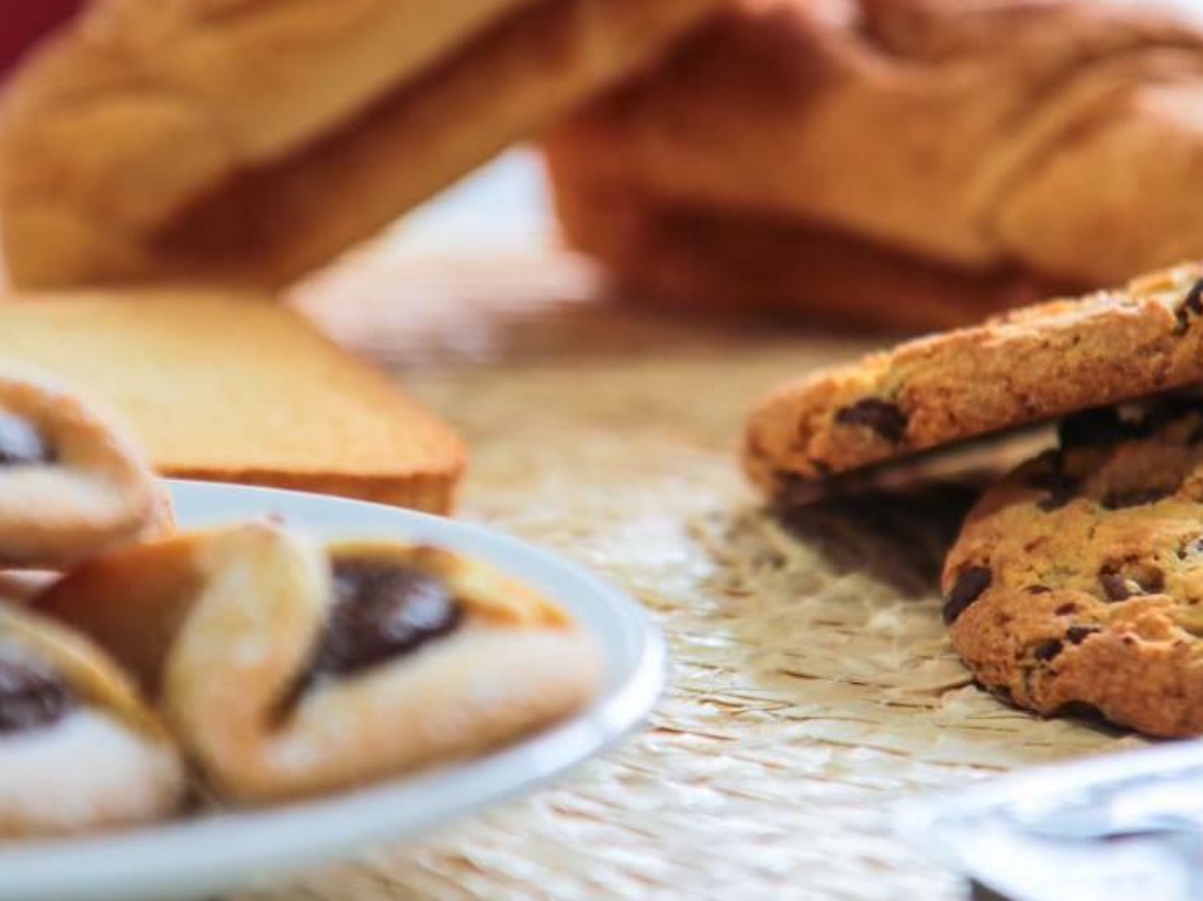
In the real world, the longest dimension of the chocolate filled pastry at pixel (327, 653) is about 2.1 inches.
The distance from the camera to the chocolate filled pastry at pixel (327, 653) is 12.2 inches.
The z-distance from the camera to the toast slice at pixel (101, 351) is 19.8 inches.
